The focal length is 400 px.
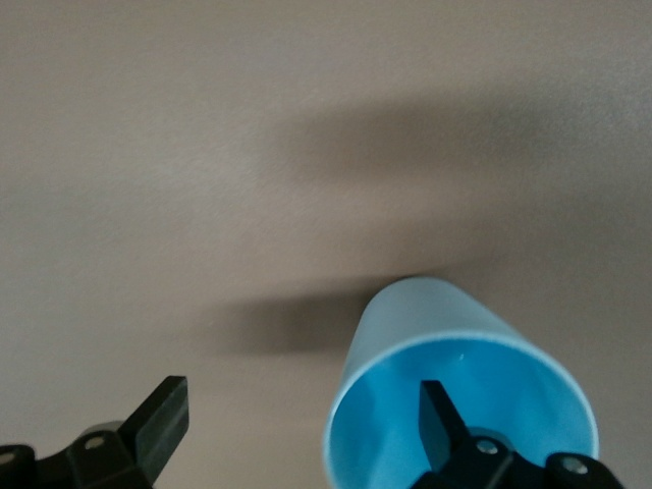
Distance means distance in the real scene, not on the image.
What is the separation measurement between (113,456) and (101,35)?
0.172 meters

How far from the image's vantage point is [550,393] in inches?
5.53

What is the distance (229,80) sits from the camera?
0.569 feet

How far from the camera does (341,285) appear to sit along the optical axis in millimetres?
190

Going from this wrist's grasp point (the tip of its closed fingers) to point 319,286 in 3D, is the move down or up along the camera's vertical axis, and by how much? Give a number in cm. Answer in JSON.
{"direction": "up", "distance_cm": 4.4}

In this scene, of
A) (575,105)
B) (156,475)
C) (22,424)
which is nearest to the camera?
(156,475)

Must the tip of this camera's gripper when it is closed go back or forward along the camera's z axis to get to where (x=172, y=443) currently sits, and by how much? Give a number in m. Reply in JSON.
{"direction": "back", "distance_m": 0.027}

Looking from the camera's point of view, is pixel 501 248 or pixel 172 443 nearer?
pixel 172 443

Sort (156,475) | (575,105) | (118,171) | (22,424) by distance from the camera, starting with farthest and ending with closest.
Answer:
(22,424) → (118,171) → (575,105) → (156,475)

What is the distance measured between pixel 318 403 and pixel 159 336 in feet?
0.296

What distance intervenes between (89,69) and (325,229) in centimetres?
12.9

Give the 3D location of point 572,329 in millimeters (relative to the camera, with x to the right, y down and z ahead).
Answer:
(115, 38, 186)

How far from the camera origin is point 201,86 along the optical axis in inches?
6.88

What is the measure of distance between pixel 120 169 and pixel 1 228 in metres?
0.073

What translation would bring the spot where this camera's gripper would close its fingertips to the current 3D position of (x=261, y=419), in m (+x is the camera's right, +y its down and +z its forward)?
(-0.026, 0.029, 0.047)

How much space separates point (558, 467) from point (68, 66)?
23.6 centimetres

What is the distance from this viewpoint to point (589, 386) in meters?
0.191

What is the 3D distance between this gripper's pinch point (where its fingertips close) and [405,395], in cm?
5.2

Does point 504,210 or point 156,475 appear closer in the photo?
point 156,475

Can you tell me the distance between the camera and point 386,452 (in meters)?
0.154

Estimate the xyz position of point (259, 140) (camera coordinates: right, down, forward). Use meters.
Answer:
(-0.032, -0.049, 0.178)

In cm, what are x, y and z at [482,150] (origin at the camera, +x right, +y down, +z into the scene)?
(6.7, -4.3, 17.1)

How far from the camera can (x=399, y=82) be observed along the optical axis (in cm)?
16.8

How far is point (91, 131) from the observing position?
0.184 meters

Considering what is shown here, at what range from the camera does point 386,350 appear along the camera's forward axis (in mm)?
117

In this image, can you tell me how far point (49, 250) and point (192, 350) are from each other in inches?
3.48
